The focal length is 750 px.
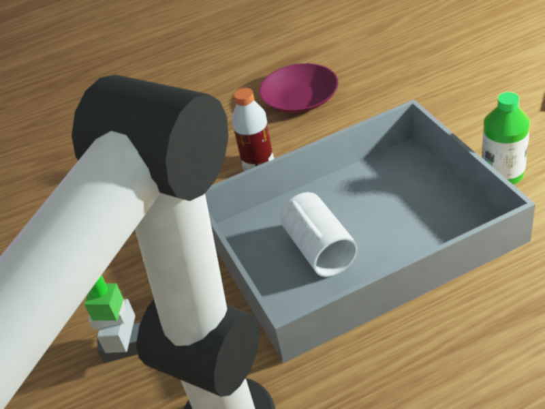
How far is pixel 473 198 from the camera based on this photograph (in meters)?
1.153

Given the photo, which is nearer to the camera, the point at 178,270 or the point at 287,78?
the point at 178,270

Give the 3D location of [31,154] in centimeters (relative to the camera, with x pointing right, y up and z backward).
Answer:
(-45.5, 9.5, -141.2)

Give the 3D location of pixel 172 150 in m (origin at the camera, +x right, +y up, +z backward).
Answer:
(-0.078, 0.042, -0.586)

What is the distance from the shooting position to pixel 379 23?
5.130 ft

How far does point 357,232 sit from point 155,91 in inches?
23.21

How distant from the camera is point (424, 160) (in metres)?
1.232

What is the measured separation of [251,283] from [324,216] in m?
0.156

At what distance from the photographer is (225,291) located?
1.096 m

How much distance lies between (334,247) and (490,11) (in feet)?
2.349

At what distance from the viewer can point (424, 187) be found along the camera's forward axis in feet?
3.894

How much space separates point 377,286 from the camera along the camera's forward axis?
980mm

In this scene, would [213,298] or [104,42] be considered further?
[104,42]

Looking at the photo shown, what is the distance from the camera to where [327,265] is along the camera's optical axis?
109.4cm

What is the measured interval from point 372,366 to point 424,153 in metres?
0.424

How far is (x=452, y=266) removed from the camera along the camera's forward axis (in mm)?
1029

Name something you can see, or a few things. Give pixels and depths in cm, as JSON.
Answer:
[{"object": "bowl", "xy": [298, 87], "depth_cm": 143.3}, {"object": "bottle", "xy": [251, 130], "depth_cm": 120.4}, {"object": "block", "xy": [105, 304], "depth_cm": 95.1}, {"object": "mug", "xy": [318, 234], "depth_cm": 103.7}]

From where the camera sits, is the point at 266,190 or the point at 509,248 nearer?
the point at 509,248
